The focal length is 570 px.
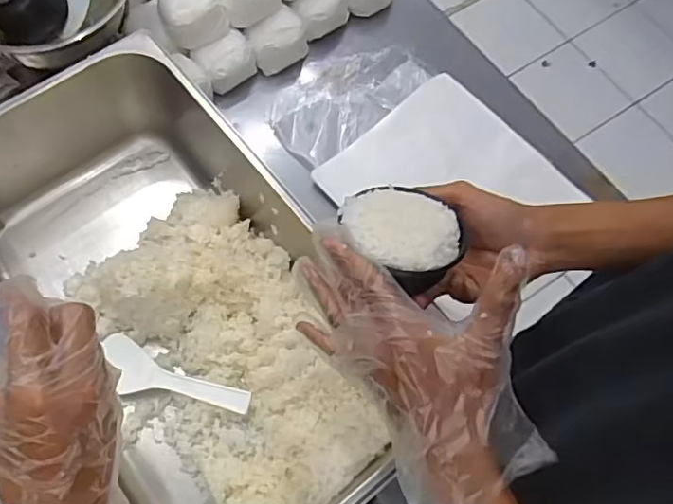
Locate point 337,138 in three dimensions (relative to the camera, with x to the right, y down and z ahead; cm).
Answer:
(-0.1, -14.8, 76.0)

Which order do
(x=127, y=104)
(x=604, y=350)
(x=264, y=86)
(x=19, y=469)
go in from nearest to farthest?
(x=19, y=469)
(x=604, y=350)
(x=127, y=104)
(x=264, y=86)

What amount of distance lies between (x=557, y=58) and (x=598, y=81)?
146mm

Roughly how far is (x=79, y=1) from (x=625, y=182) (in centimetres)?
166.5

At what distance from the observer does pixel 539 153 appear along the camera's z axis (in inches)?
30.54

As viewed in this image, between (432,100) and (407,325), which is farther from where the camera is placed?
(432,100)

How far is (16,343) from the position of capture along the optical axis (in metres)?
0.289

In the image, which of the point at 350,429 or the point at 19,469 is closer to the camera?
the point at 19,469

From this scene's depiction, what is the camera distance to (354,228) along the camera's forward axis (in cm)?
41.6

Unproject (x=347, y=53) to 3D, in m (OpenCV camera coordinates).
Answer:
(0.011, -0.274, 0.807)

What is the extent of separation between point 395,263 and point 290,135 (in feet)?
1.350

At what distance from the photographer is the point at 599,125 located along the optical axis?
1.912 m

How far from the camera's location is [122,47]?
613 millimetres

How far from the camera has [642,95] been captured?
1953 mm

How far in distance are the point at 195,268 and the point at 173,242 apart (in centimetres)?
6.5

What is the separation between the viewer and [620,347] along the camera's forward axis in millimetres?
392

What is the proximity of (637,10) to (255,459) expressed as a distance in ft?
6.689

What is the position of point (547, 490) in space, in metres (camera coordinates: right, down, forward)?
(0.136, 0.157, 0.384)

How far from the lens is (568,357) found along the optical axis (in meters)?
0.445

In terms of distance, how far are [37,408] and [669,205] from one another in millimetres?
468

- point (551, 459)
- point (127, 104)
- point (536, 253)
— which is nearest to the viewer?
point (551, 459)

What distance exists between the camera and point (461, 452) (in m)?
0.364

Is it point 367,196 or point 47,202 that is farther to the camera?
point 47,202
